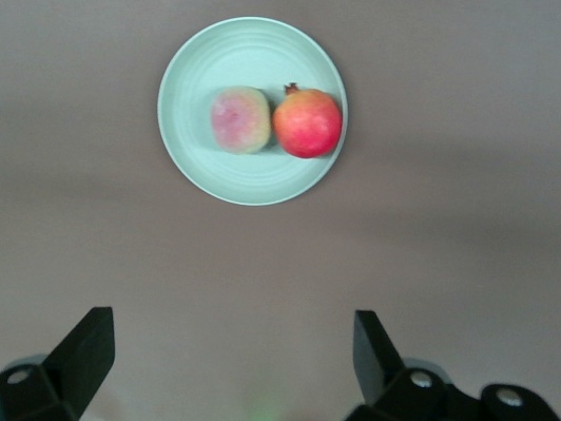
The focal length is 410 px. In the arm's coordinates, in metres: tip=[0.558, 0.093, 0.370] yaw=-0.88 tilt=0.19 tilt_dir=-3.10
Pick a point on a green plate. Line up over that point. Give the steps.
Green plate: pixel (263, 53)
Spot straight below the gripper: (284, 142)
Error right in the image ≈ -0.025 m
Error up in the image ≈ 0.108 m
Image right, in the arm's axes = (cos(yaw), sin(yaw)) = (cos(-0.88), sin(-0.88)) = (0.637, -0.771)
Image up, in the arm's axes = (-sin(yaw), cos(yaw)) = (0.771, 0.637)
Move = error right * image right + error up * image up = -0.025 * (0.637, -0.771) + 0.108 * (0.771, 0.637) = (0.067, 0.088) m
Goal = tip + move = (0.558, 0.093) + (0.067, 0.088) = (0.625, 0.181) m
Distance to move = sqrt(0.067^2 + 0.088^2) = 0.111 m
Lined up before the move (within 0.02 m)? 0.111 >= 0.02, so no
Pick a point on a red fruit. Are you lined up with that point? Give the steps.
Red fruit: pixel (307, 120)
Spot straight below the gripper: (284, 142)
Error right in the image ≈ 0.028 m
Error up in the image ≈ 0.037 m
Image right, in the arm's axes = (cos(yaw), sin(yaw)) = (cos(-0.88), sin(-0.88)) = (0.637, -0.771)
Image up, in the arm's axes = (-sin(yaw), cos(yaw)) = (0.771, 0.637)
Move = error right * image right + error up * image up = 0.028 * (0.637, -0.771) + 0.037 * (0.771, 0.637) = (0.046, 0.002) m
Goal = tip + move = (0.558, 0.093) + (0.046, 0.002) = (0.604, 0.095) m
Distance to move = sqrt(0.046^2 + 0.002^2) = 0.046 m
Lined up (within 0.02 m)? 0.046 >= 0.02, so no
